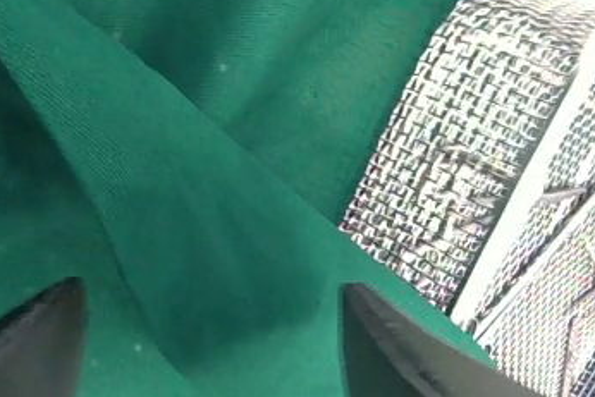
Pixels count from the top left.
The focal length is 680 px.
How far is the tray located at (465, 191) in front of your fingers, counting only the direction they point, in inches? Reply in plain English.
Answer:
Roughly 2.4 in.
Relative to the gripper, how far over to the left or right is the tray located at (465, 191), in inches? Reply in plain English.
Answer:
Estimate: 3.0 in right.
